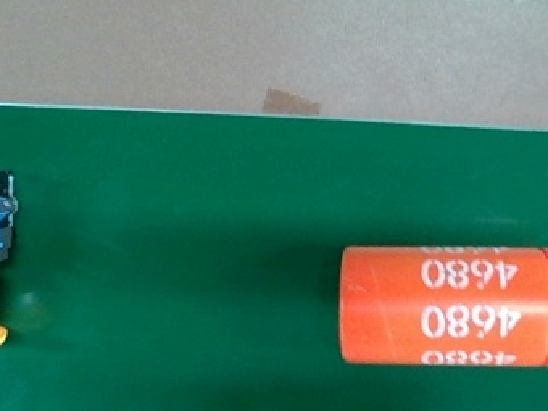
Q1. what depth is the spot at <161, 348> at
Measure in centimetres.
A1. 28.1 cm

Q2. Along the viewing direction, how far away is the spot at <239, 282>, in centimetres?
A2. 27.1 cm

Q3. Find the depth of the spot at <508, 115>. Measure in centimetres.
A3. 30.9 cm

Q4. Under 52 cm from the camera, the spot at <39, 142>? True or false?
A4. True

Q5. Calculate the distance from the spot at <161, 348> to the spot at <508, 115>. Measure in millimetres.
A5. 203 mm

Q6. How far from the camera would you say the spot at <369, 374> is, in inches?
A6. 10.4 in

